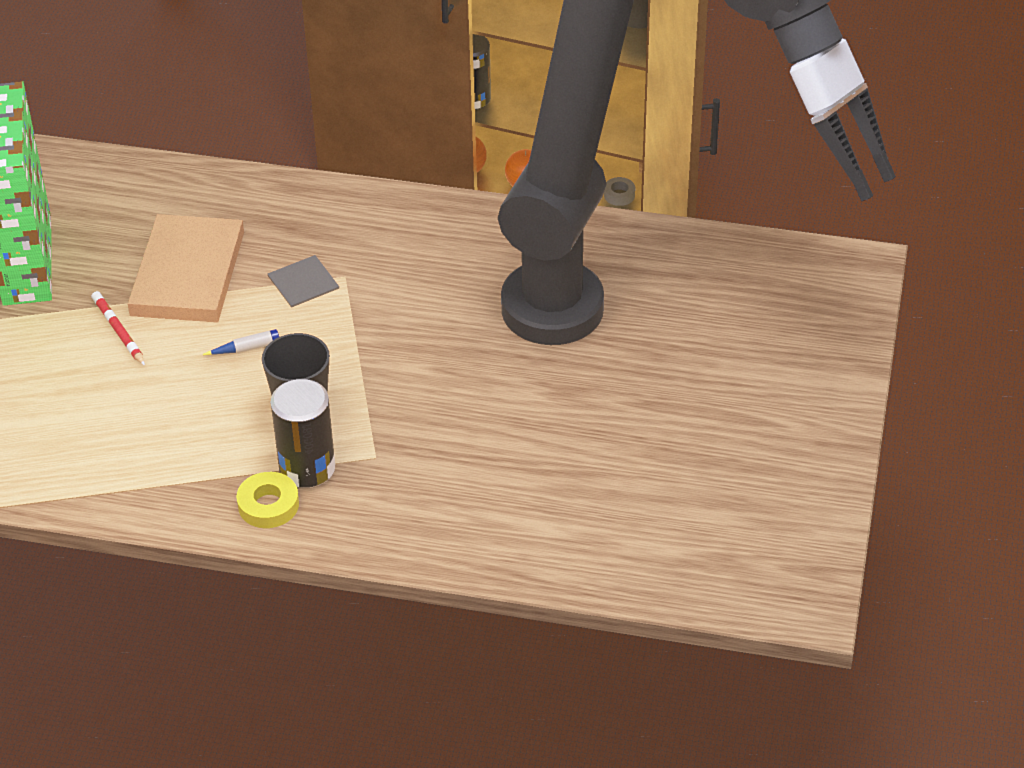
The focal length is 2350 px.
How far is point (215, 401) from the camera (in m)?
2.84
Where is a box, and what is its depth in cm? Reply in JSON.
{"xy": [186, 268], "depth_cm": 297.4}
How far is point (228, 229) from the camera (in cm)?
302.4
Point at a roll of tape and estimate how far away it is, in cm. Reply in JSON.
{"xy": [271, 511], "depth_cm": 269.7}
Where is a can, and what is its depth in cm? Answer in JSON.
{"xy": [303, 432], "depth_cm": 267.1}
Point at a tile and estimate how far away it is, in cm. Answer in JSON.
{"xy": [303, 281], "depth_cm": 298.3}
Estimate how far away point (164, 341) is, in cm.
291.6
